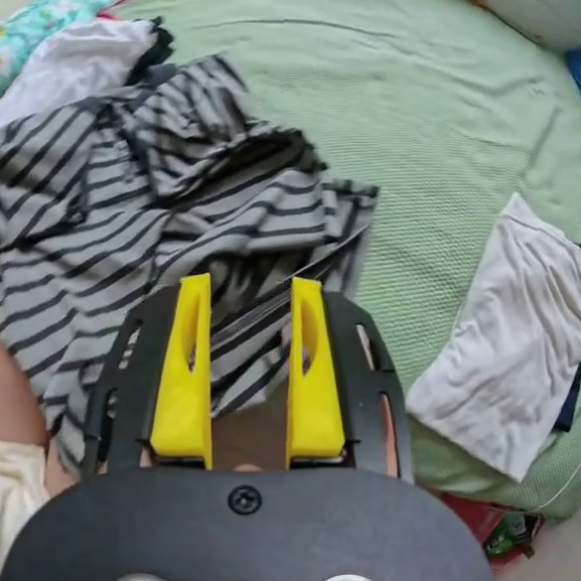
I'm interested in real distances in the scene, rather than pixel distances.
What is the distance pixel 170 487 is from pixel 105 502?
0.047ft

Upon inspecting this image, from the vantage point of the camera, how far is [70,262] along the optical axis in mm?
273

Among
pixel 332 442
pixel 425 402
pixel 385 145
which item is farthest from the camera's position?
pixel 385 145

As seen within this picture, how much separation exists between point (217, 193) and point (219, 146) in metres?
0.076

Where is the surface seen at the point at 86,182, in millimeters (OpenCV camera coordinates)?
(-285, -156, 308)

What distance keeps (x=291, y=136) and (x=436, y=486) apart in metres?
0.514

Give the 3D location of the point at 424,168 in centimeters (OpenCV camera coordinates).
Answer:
(19.2, -16.9, 34.9)

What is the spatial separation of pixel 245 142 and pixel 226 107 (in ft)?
0.294

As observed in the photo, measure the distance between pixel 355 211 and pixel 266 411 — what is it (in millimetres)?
250

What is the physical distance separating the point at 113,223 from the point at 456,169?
48.9 cm

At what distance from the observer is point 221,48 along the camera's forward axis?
0.412 meters

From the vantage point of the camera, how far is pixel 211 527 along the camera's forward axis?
1.52 inches

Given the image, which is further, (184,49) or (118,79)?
(184,49)

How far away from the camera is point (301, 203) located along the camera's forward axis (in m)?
0.316

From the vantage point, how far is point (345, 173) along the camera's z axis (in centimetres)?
34.8

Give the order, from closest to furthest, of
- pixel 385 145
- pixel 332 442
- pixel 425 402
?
pixel 332 442
pixel 425 402
pixel 385 145

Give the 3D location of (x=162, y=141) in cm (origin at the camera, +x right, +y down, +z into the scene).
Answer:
(-18.2, -21.9, 34.3)

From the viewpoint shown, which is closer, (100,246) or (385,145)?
(100,246)

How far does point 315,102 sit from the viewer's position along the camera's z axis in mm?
380

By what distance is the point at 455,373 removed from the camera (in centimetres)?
28.5

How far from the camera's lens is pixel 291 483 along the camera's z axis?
0.156 ft

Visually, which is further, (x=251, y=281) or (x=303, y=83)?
(x=303, y=83)

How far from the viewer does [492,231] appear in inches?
12.44
